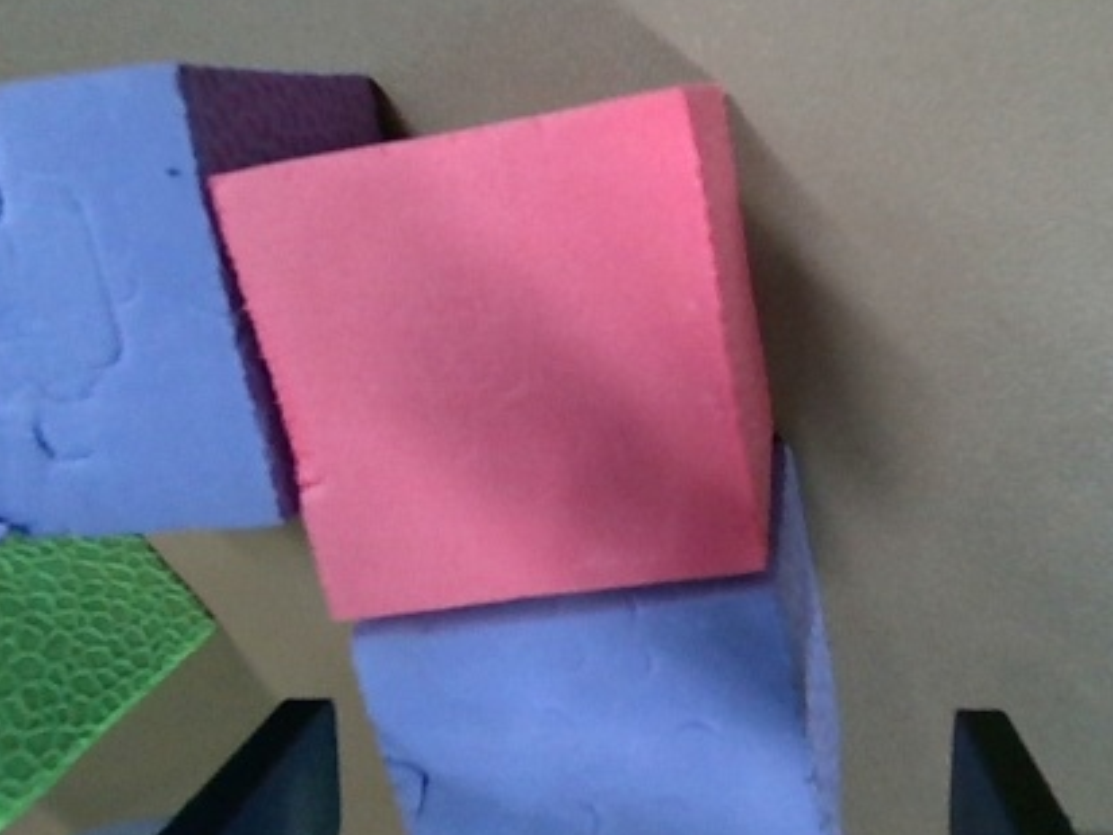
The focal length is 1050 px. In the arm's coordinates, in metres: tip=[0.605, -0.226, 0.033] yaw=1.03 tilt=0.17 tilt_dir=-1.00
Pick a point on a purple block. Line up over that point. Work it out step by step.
Purple block: pixel (613, 801)
Spot straight below the gripper: (646, 761)
Gap right in the picture ≈ -0.002 m
Gap up in the picture ≈ 0.007 m, ignoring height (the point only appears below the landing spot because of the viewpoint)
Picture right, in the arm's axes = (cos(yaw), sin(yaw)) = (cos(1.03), sin(1.03)) = (0.515, 0.857)
Picture up, in the arm's axes = (-sin(yaw), cos(yaw)) = (-0.857, 0.515)
Move = gap right * picture right + gap up * picture up = -0.002 * (0.515, 0.857) + 0.007 * (-0.857, 0.515) = (-0.007, 0.002) m
Goal = tip + move = (0.605, -0.226) + (-0.007, 0.002) = (0.598, -0.224) m
Distance to move = sqrt((-0.007)^2 + 0.002^2) = 0.007 m
Lined up before the move (within 0.02 m)? 0.007 < 0.02, so yes
